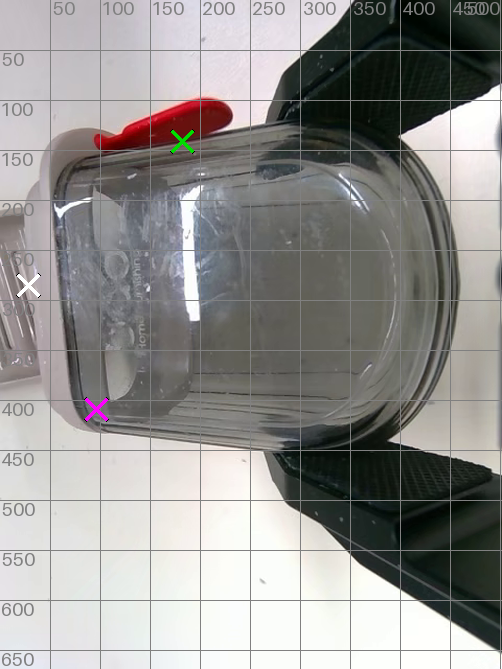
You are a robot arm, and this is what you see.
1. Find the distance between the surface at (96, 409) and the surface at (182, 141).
62 mm
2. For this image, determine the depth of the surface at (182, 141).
86 mm
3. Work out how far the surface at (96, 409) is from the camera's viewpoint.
93 mm
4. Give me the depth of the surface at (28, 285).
123 mm
